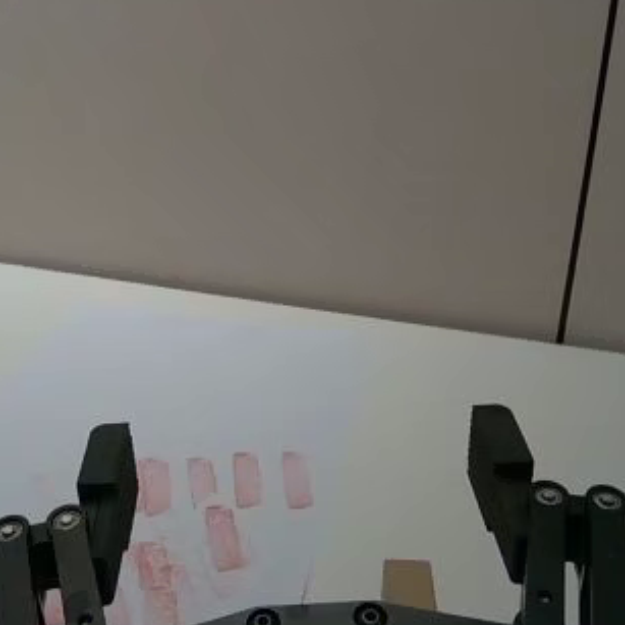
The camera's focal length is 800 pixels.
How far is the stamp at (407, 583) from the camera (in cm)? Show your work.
True span ≈ 1.8 cm
Opposite edges: (383, 582), (432, 585)
Span in pixels = √((432 − 383)² + (585 − 582)²) = 49 px
Depth = focal length × true span / span in pixels = 800 × 1.8 / 49 = 29.4 cm
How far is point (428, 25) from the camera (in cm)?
47.6
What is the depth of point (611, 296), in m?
0.51
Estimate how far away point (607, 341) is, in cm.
52.5
